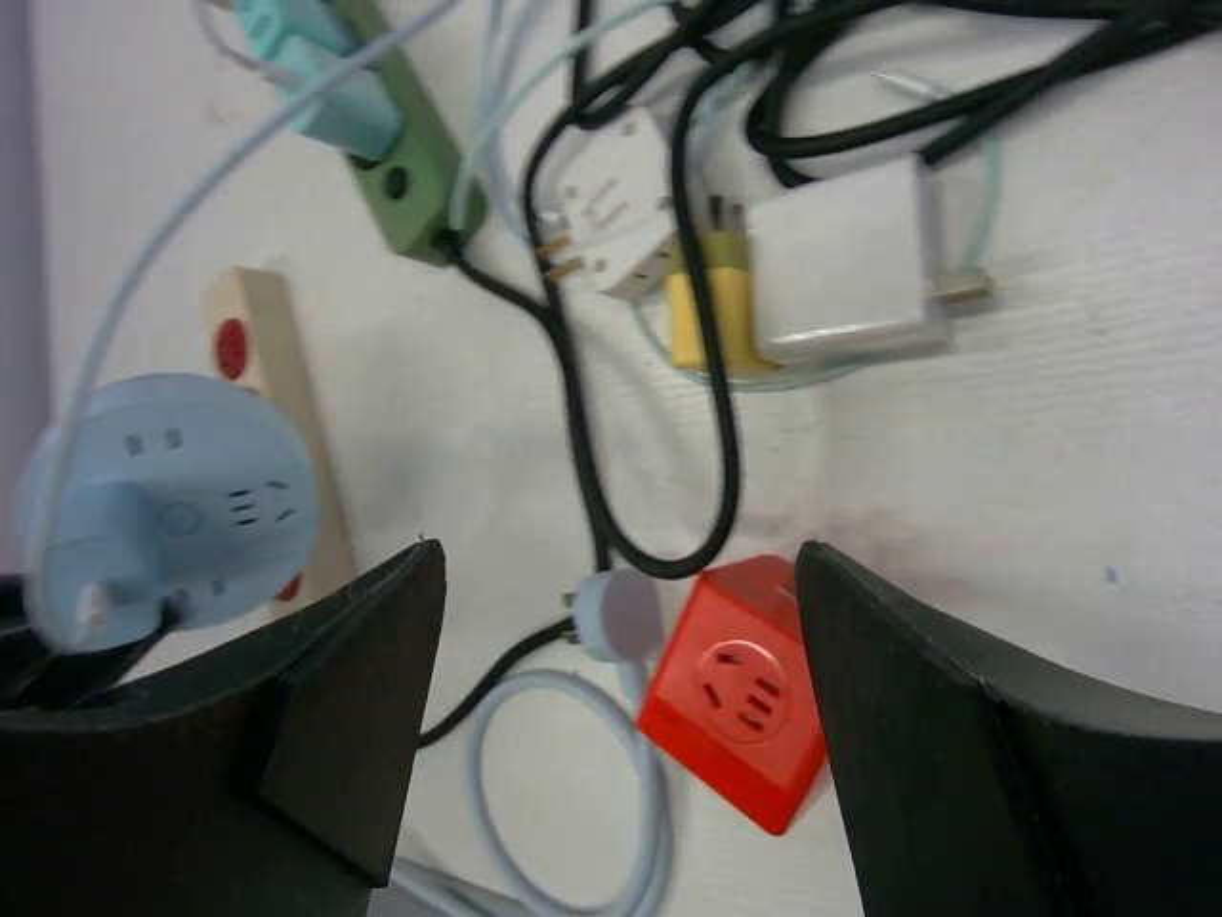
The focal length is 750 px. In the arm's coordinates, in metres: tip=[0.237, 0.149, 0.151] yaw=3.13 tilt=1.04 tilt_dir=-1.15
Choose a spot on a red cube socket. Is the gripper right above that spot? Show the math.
Red cube socket: pixel (728, 707)
Where the gripper would land: (856, 530)
Offset right in the image: about -0.020 m
Offset up in the image: about -0.052 m
Image right, in the arm's axes = (cos(yaw), sin(yaw)) = (cos(3.13), sin(3.13)) = (-1.000, 0.012)
Image up, in the arm's axes = (-sin(yaw), cos(yaw)) = (-0.012, -1.000)
Move = offset right * image right + offset up * image up = -0.020 * (-1.000, 0.012) + (-0.052) * (-0.012, -1.000) = (0.021, 0.052) m
Target = tip + move = (0.237, 0.149) + (0.021, 0.052) = (0.258, 0.201) m
Distance to move = sqrt(0.021^2 + 0.052^2) = 0.056 m
Lined up (within 0.02 m)? 0.056 >= 0.02, so no
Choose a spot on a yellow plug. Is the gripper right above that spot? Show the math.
Yellow plug: pixel (728, 253)
Where the gripper would land: (856, 530)
Offset right in the image: about -0.026 m
Offset up in the image: about 0.091 m
Image right, in the arm's axes = (cos(yaw), sin(yaw)) = (cos(3.13), sin(3.13)) = (-1.000, 0.012)
Image up, in the arm's axes = (-sin(yaw), cos(yaw)) = (-0.012, -1.000)
Move = offset right * image right + offset up * image up = -0.026 * (-1.000, 0.012) + 0.091 * (-0.012, -1.000) = (0.025, -0.091) m
Target = tip + move = (0.237, 0.149) + (0.025, -0.091) = (0.262, 0.058) m
Distance to move = sqrt(0.025^2 + (-0.091)^2) = 0.094 m
Lined up (within 0.02 m)? 0.094 >= 0.02, so no
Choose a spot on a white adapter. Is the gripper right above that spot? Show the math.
White adapter: pixel (846, 247)
Where the gripper would land: (856, 530)
Offset right in the image: about 0.010 m
Offset up in the image: about 0.089 m
Image right, in the arm's axes = (cos(yaw), sin(yaw)) = (cos(3.13), sin(3.13)) = (-1.000, 0.012)
Image up, in the arm's axes = (-sin(yaw), cos(yaw)) = (-0.012, -1.000)
Move = offset right * image right + offset up * image up = 0.010 * (-1.000, 0.012) + 0.089 * (-0.012, -1.000) = (-0.011, -0.089) m
Target = tip + move = (0.237, 0.149) + (-0.011, -0.089) = (0.226, 0.060) m
Distance to move = sqrt((-0.011)^2 + (-0.089)^2) = 0.090 m
Lined up (within 0.02 m)? 0.090 >= 0.02, so no
